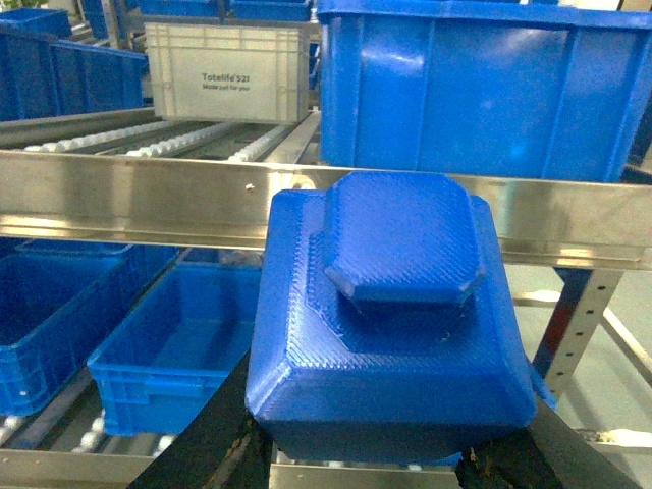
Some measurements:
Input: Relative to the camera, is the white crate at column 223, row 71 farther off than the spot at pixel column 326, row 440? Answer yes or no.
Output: Yes.
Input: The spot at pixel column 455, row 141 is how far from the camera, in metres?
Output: 0.432 metres.
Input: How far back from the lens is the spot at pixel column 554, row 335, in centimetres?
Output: 76.3 centimetres.
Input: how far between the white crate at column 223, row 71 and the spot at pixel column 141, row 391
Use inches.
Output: 29.9 inches.
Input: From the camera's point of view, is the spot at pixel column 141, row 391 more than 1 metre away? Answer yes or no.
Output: No.
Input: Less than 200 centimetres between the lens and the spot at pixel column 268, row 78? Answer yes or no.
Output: Yes.
